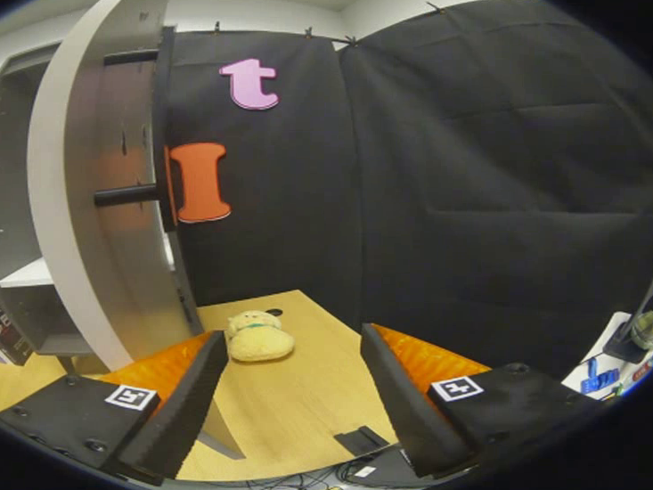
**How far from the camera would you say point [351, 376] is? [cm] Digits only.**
54.7

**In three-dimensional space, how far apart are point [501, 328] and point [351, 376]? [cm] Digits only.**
57.7

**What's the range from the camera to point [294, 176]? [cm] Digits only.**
101.9

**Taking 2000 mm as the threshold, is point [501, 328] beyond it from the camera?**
No.

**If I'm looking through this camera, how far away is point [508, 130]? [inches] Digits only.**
26.9

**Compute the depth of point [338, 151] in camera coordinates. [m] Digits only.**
1.077

